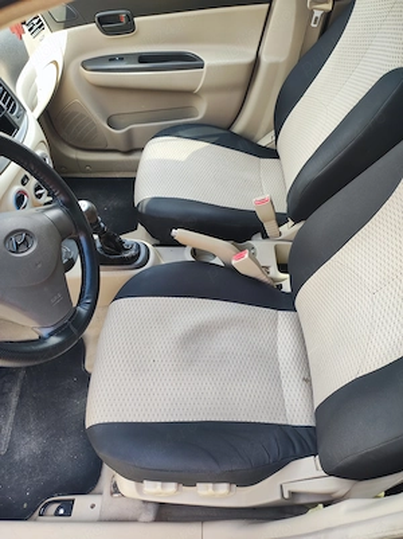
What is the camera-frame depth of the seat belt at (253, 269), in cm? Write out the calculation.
Opposite edges: (244, 249), (273, 285)
Real size parallel to the image plane ≈ 12.2 cm
Size in pixels = √((273 − 244)² + (285 − 249)²) = 46 px
Focal length ≈ 390 px
Depth = focal length × real size ÷ size in pixels = 390 × 12.2 ÷ 46 = 103.4 cm
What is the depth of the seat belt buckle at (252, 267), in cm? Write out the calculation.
Opposite edges: (239, 251), (273, 285)
Real size parallel to the image plane ≈ 12.6 cm
Size in pixels = √((273 − 239)² + (285 − 251)²) = 48 px
Depth = focal length × real size ÷ size in pixels = 390 × 12.6 ÷ 48 = 102.4 cm
